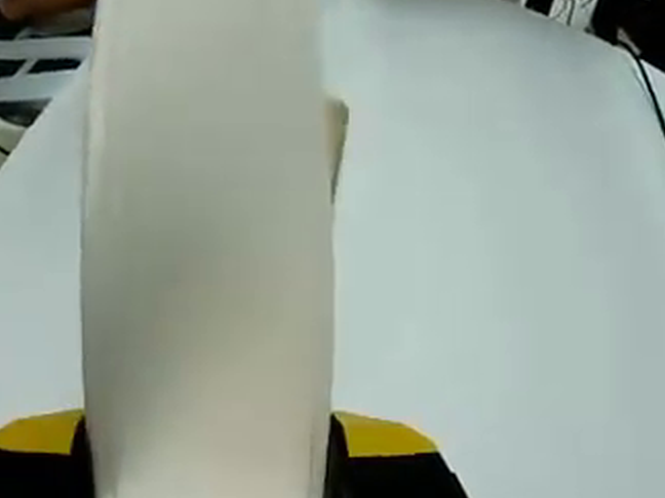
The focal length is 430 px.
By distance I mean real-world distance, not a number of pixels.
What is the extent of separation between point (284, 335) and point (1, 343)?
0.519 feet

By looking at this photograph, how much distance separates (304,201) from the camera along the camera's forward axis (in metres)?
0.10

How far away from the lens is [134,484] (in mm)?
72

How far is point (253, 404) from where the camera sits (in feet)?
0.28

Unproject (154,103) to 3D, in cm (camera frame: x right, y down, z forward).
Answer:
(-3.6, -3.1, 8.2)

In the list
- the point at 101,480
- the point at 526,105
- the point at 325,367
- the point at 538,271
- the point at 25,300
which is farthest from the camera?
the point at 526,105

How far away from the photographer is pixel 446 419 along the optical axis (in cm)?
18.1

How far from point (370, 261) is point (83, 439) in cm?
16.0

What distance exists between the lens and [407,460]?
0.287 feet

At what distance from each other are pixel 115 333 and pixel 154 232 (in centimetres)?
2.2

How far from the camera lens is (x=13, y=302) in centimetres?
16.8

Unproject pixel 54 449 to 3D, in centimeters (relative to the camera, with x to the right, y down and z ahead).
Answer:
(-5.5, 4.4, 7.0)

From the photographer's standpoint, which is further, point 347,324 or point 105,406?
point 347,324

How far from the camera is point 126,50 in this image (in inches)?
3.12

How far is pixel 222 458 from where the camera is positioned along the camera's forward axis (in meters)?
0.08

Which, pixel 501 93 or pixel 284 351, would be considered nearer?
pixel 284 351

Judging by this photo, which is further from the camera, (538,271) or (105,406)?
(538,271)

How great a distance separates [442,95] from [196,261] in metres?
0.27

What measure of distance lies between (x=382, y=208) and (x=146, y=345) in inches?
6.93

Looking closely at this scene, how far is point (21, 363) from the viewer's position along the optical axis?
0.505 feet

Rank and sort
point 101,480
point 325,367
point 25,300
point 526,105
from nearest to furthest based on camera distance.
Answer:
point 101,480 → point 325,367 → point 25,300 → point 526,105

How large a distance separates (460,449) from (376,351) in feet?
0.20

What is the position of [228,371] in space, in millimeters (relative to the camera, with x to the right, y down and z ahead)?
(-20, 25, 83)
